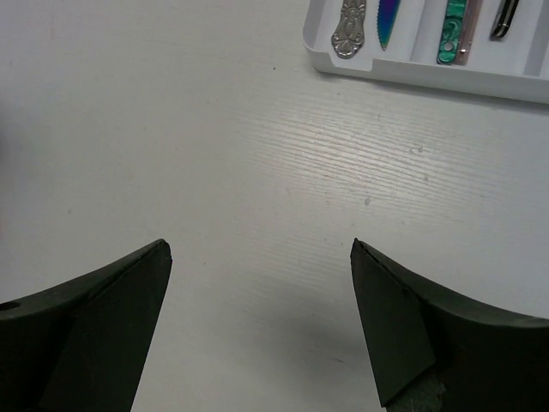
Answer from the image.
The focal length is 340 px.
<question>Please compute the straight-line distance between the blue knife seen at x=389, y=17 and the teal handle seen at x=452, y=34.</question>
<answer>4.9cm.</answer>
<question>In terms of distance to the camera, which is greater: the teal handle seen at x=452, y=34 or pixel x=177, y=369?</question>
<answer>Pixel x=177, y=369.</answer>
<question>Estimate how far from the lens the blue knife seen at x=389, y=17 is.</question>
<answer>26.1cm.</answer>
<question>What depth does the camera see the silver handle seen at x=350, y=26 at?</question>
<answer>27.0cm.</answer>
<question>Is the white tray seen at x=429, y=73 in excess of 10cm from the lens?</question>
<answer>Yes.</answer>
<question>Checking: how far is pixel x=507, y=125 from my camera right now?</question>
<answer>24.1cm.</answer>
